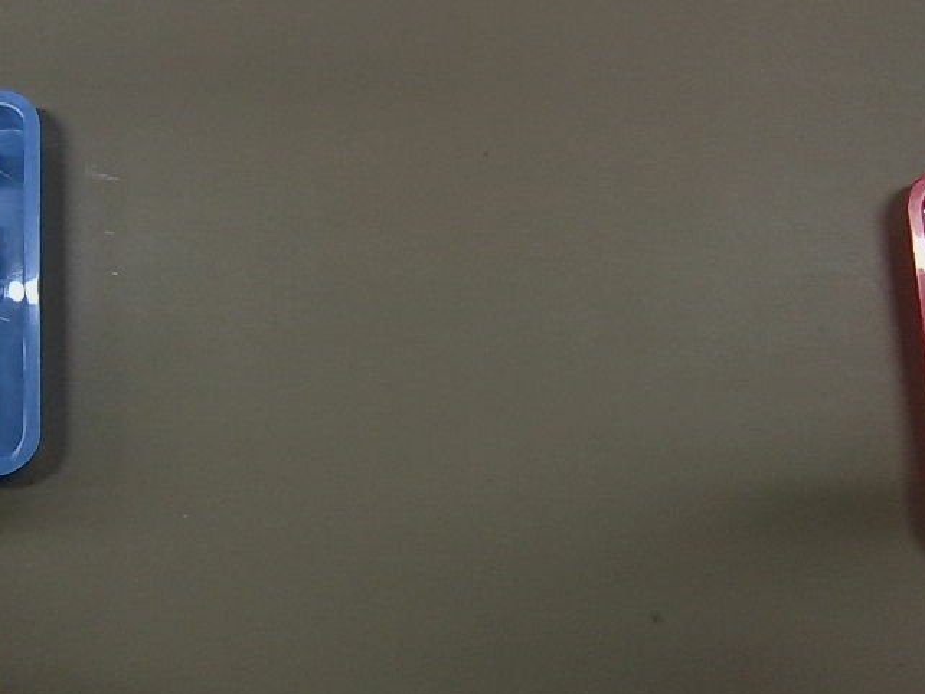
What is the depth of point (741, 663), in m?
0.834
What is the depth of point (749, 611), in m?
0.839
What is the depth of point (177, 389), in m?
0.855
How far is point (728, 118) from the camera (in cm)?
88.0
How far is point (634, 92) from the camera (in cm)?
88.2
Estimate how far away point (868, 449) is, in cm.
84.5
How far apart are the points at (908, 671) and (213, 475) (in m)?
0.609
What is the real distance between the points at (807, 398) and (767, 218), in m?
0.163
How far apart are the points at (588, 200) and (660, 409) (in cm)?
19.5
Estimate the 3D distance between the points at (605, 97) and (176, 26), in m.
0.391
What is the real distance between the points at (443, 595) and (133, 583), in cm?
26.4
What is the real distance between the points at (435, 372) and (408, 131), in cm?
21.7
